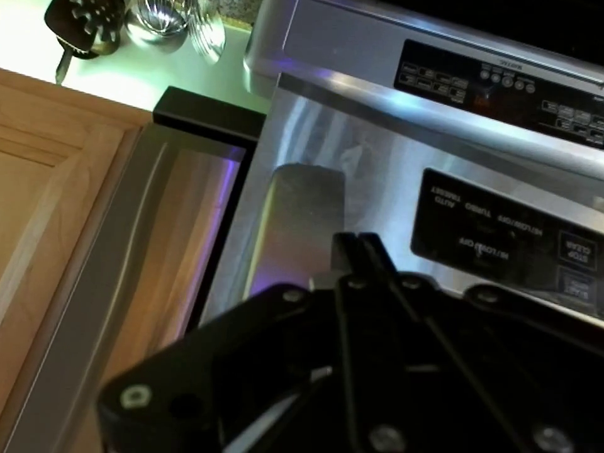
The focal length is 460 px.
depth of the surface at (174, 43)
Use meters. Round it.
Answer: approximately 0.73 meters
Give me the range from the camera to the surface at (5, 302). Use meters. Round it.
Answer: approximately 0.35 meters
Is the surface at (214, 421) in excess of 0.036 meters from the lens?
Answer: yes
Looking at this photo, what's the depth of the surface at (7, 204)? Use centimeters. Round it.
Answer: approximately 38 centimeters
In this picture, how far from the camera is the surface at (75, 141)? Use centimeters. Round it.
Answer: approximately 40 centimeters
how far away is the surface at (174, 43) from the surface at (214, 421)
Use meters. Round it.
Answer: approximately 0.75 meters
